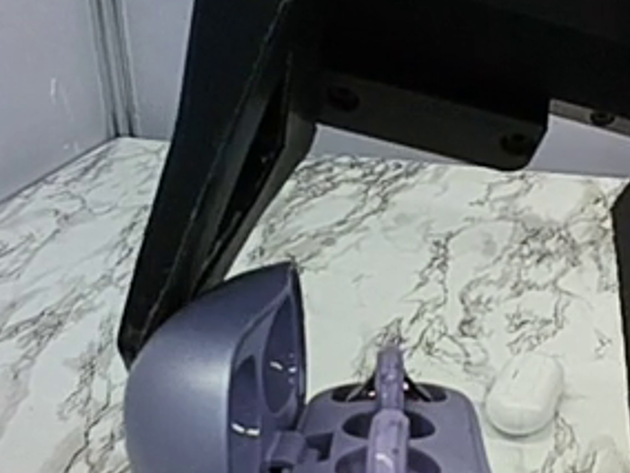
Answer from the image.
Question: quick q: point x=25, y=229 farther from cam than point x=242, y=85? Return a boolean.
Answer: true

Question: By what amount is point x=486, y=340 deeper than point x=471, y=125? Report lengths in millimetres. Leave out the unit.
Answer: 350

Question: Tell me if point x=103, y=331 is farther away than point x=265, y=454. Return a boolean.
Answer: true

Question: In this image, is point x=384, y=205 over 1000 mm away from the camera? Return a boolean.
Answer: false

